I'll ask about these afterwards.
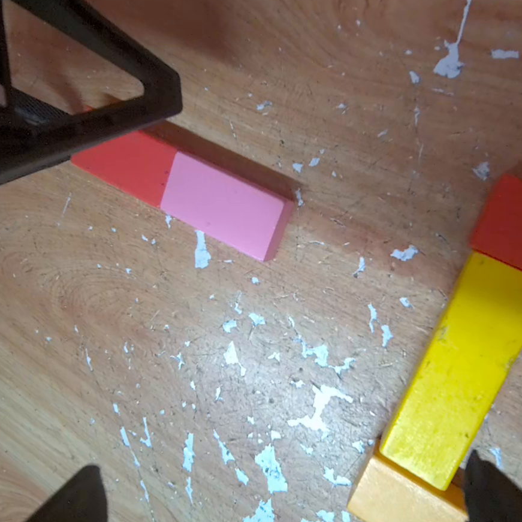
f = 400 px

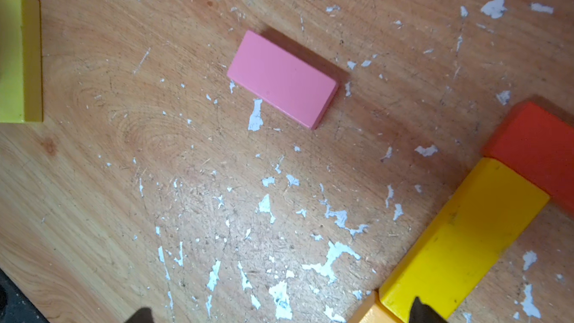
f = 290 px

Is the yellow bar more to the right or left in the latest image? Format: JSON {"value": "right"}
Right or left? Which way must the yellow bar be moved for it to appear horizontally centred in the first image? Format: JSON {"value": "left"}
